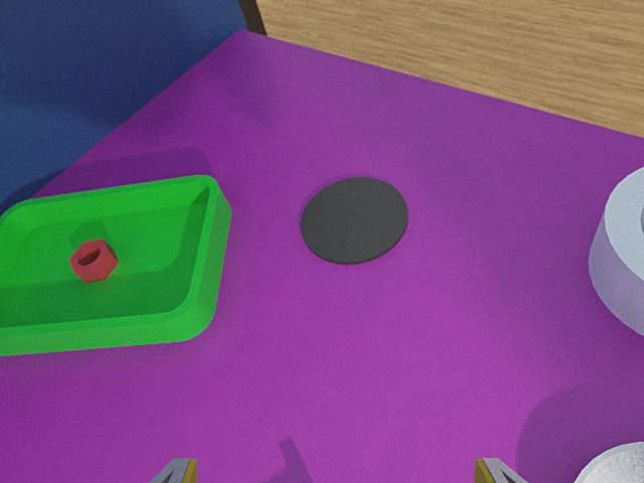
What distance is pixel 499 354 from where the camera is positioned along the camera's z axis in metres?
0.317

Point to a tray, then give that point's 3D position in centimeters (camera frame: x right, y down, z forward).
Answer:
(140,278), at (-15.2, 3.1, 41.6)

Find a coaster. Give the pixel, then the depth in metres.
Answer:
(354,220), 0.402 metres

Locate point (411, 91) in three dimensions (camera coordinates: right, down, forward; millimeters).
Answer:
(88, -149, 491)

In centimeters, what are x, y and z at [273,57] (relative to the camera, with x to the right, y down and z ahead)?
(-5.7, -21.4, 58.1)

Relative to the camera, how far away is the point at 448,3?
2.071 m

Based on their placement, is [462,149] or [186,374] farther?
[462,149]

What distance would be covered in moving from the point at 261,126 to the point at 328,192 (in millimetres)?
130

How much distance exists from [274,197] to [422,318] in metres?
0.176

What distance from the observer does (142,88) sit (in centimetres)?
56.7

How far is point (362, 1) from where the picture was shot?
2.228 m

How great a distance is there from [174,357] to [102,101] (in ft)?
1.045

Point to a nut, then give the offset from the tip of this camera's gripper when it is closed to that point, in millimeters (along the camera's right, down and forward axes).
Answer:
(89, 256), offset (-207, -56, 284)

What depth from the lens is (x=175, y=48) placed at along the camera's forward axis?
22.79 inches

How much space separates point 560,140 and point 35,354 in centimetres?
46.0

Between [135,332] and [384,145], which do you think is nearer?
[135,332]

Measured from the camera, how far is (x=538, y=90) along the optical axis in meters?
1.646

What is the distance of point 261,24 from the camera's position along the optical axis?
5.486ft

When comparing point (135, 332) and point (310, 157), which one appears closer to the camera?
point (135, 332)

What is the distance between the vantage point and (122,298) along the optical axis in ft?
1.335
